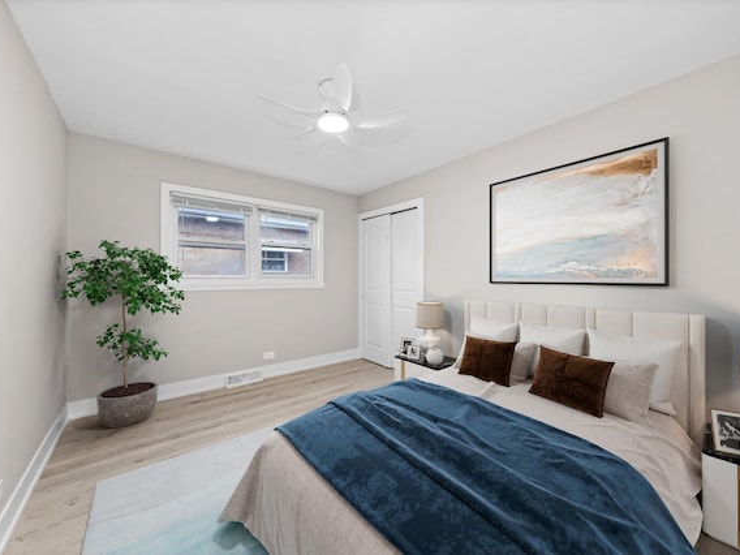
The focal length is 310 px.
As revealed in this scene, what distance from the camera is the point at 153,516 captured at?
1.82 m

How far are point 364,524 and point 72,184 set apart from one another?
3.87 meters

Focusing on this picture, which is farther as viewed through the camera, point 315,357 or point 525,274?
point 315,357

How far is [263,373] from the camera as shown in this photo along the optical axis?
162 inches

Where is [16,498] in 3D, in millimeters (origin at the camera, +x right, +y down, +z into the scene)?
(-2028, 1269, 1818)

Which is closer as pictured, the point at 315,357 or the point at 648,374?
the point at 648,374

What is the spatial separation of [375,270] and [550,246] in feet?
8.52

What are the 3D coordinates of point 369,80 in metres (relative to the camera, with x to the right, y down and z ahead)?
(0.00, -1.39, 2.16)

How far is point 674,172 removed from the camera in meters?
2.10

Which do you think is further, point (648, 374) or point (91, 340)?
point (91, 340)

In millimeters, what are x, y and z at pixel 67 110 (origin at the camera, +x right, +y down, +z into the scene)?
(-2562, -1419, 2673)

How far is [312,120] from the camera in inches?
107

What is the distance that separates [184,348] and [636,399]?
13.5ft

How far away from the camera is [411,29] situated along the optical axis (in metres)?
1.73

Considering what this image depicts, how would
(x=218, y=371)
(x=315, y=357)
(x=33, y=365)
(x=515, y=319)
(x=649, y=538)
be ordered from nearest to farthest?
(x=649, y=538) → (x=33, y=365) → (x=515, y=319) → (x=218, y=371) → (x=315, y=357)

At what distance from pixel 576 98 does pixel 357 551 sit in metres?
3.13

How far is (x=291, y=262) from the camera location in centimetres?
453

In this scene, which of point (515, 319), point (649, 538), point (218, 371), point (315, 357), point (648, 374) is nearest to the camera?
point (649, 538)

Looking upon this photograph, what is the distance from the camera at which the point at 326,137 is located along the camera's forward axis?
3042mm

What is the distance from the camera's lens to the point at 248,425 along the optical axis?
9.45ft

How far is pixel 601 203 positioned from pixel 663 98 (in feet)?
2.56

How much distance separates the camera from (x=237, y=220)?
4048 mm

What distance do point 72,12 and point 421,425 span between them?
2896mm
